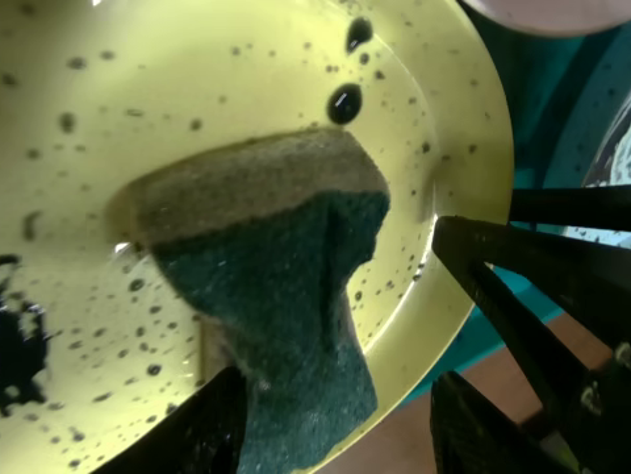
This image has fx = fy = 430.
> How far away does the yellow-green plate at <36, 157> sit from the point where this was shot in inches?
3.3 inches
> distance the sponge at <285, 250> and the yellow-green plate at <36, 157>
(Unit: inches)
2.0 inches
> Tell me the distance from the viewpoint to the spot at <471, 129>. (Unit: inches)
4.6 inches
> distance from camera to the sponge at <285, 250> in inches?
3.3 inches
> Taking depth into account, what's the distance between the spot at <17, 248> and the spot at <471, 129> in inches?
4.5 inches
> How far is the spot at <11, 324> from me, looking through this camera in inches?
3.9 inches
